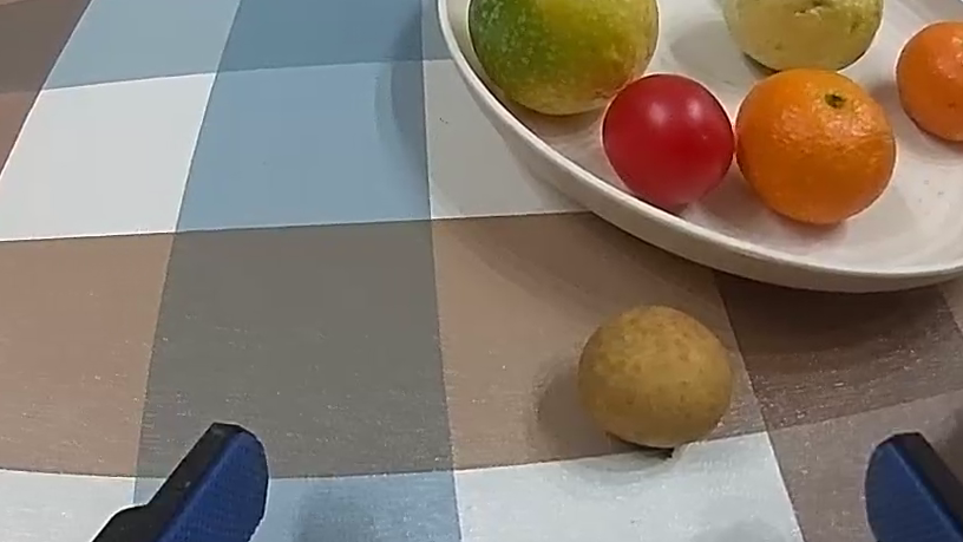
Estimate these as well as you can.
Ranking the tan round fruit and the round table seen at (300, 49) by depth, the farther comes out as the round table.
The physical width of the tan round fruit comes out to 3 cm.
